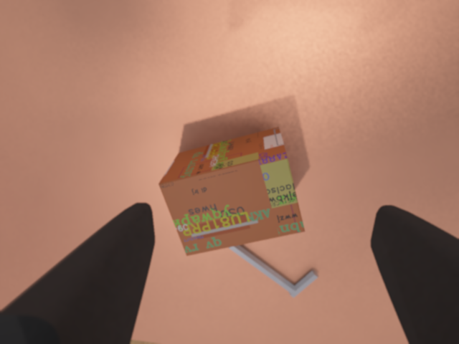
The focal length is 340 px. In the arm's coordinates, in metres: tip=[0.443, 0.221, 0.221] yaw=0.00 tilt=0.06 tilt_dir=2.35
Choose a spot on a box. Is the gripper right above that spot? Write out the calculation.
Box: at (232, 193)
Spot straight below the gripper: (257, 117)
Error right in the picture ~ -0.016 m
Error up in the picture ~ -0.038 m
Picture right, in the arm's axes = (cos(yaw), sin(yaw)) = (cos(0.00), sin(0.00)) = (1.000, 0.000)
Picture up, in the arm's axes = (-sin(yaw), cos(yaw)) = (0.000, 1.000)
Move = error right * picture right + error up * picture up = -0.016 * (1.000, 0.000) + (-0.038) * (0.000, 1.000) = (-0.016, -0.038) m
Goal = tip + move = (0.443, 0.221) + (-0.016, -0.038) = (0.427, 0.183) m
Length of the move = sqrt((-0.016)**2 + (-0.038)**2) = 0.041 m
Lined up (within 0.02 m)? 0.041 >= 0.02, so no
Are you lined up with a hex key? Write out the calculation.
Hex key: at (274, 274)
Spot straight below the gripper: (257, 117)
Error right in the picture ~ 0.022 m
Error up in the picture ~ -0.154 m
Picture right, in the arm's axes = (cos(yaw), sin(yaw)) = (cos(0.00), sin(0.00)) = (1.000, 0.000)
Picture up, in the arm's axes = (-sin(yaw), cos(yaw)) = (0.000, 1.000)
Move = error right * picture right + error up * picture up = 0.022 * (1.000, 0.000) + (-0.154) * (0.000, 1.000) = (0.022, -0.154) m
Goal = tip + move = (0.443, 0.221) + (0.022, -0.154) = (0.465, 0.067) m
Length of the move = sqrt(0.022**2 + (-0.154)**2) = 0.156 m
Lined up (within 0.02 m)? 0.156 >= 0.02, so no
